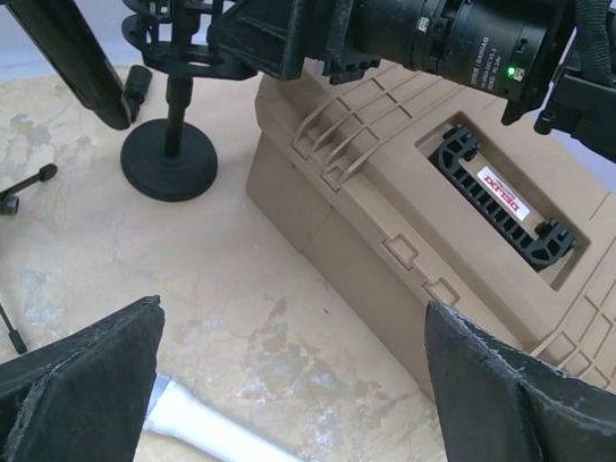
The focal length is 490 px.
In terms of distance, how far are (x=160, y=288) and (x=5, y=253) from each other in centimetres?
15.0

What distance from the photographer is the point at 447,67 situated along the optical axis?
268 mm

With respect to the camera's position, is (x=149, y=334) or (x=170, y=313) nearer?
(x=149, y=334)

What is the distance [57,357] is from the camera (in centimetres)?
9.5

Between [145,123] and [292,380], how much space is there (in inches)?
13.31

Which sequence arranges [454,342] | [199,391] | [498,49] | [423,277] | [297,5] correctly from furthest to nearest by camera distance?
[199,391]
[423,277]
[297,5]
[498,49]
[454,342]

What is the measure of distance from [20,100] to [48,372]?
0.57 meters

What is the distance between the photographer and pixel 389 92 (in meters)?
0.43

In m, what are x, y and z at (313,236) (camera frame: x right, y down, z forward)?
(0.006, 0.006, 0.532)

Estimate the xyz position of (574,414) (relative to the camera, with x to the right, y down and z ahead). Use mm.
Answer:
(37, 26, 66)

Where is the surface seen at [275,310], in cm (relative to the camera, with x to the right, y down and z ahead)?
(-3.6, 8.7, 53.9)

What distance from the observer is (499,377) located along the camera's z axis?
0.09 m

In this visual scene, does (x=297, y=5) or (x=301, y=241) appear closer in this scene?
(x=297, y=5)

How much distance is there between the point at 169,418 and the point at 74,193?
0.863ft

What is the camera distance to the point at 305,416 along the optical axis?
49.7cm

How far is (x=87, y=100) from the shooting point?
327 millimetres

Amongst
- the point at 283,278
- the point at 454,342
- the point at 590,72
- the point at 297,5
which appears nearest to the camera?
the point at 454,342

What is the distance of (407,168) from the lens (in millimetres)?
401

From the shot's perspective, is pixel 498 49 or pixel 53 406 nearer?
pixel 53 406

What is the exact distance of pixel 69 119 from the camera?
1.858ft

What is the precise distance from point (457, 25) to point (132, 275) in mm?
393

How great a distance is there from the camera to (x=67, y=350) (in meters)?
0.10

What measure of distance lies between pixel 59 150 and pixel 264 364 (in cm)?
32.6
